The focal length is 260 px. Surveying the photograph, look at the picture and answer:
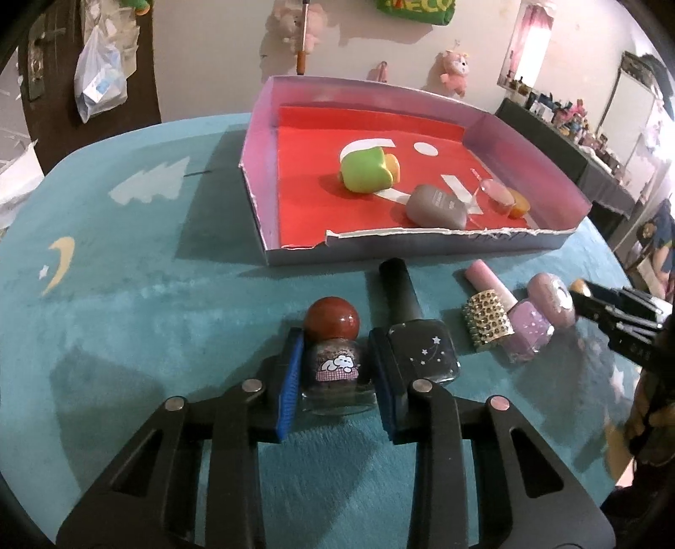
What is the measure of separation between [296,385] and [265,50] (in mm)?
1248

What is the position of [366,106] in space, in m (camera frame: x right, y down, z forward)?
(0.039, -0.200, 0.275)

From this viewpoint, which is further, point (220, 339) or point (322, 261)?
point (322, 261)

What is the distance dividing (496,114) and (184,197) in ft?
5.465

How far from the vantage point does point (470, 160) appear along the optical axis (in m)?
0.291

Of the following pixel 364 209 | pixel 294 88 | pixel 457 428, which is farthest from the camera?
pixel 294 88

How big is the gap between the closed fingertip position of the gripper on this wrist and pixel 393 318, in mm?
32

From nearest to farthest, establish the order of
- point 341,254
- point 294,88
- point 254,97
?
point 341,254 → point 294,88 → point 254,97

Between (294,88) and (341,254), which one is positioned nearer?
(341,254)

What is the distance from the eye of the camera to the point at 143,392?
96 mm

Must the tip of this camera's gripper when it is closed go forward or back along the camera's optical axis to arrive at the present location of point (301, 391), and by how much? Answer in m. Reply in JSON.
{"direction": "back", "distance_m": 0.033}

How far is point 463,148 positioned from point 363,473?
0.381 m

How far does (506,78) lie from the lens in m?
0.936

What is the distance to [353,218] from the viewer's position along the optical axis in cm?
18.8

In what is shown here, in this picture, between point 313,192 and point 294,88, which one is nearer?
point 313,192

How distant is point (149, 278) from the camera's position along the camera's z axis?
137 millimetres

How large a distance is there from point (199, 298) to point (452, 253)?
168 millimetres

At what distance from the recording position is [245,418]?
2.37 inches

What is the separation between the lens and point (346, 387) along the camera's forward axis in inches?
3.64

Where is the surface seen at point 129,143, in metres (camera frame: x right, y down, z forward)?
(-0.293, -0.180, 0.251)

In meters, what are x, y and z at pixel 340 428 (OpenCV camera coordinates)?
(0.003, 0.073, 0.104)

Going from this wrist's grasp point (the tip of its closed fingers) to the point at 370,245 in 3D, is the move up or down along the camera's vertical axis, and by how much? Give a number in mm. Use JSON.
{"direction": "up", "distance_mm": 48}

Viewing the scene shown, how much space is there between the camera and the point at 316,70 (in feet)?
2.989

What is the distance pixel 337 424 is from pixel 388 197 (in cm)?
17.5

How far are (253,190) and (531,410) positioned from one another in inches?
8.13

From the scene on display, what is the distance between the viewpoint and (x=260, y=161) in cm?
15.5

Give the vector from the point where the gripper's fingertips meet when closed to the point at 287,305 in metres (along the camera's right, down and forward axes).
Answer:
(-0.026, -0.015, 0.010)
